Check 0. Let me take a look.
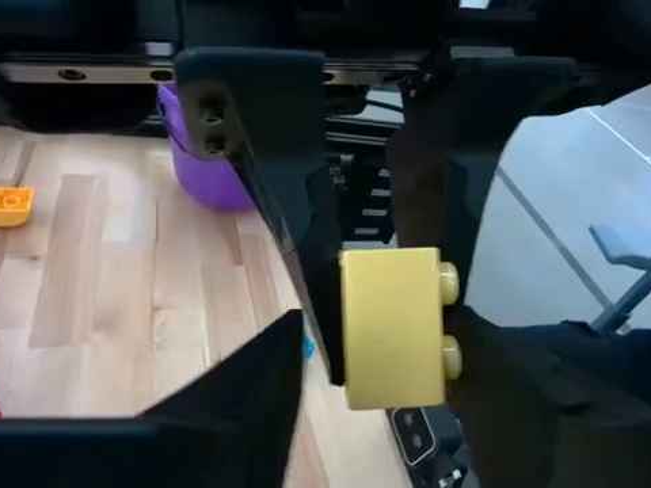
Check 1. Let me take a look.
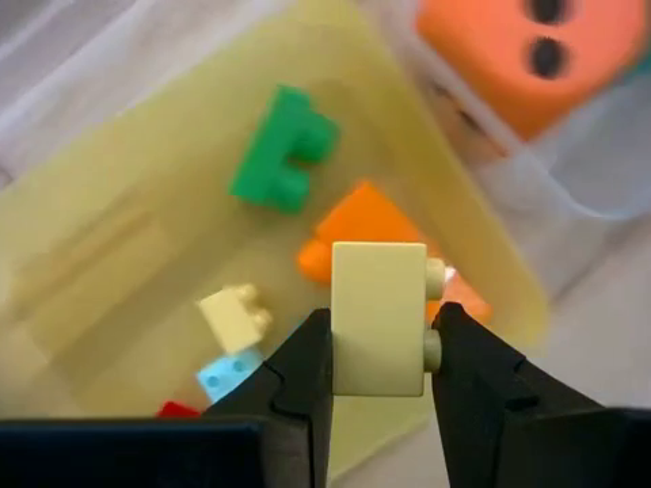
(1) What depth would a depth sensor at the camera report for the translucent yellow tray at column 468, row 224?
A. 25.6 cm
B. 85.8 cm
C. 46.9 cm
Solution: A. 25.6 cm
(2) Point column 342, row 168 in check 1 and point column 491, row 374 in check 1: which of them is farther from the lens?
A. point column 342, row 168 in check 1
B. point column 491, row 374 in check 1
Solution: A. point column 342, row 168 in check 1
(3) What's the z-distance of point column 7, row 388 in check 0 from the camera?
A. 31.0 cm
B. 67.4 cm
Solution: A. 31.0 cm
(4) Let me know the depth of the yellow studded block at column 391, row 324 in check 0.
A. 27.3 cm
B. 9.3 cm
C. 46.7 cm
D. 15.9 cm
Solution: B. 9.3 cm
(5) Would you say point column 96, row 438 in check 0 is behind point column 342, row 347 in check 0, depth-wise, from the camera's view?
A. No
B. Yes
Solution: A. No
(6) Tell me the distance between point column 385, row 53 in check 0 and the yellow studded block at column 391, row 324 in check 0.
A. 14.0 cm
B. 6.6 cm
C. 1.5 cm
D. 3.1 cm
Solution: B. 6.6 cm
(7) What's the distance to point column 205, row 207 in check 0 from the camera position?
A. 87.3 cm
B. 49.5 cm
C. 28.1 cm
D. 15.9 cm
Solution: B. 49.5 cm
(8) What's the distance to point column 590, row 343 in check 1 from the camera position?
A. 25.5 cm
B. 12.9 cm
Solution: A. 25.5 cm
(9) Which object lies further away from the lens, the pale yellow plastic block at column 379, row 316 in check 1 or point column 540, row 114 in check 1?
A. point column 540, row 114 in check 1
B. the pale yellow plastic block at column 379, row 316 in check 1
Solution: A. point column 540, row 114 in check 1
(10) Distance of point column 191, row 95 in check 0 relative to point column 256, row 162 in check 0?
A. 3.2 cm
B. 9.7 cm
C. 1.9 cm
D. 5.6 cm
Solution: C. 1.9 cm
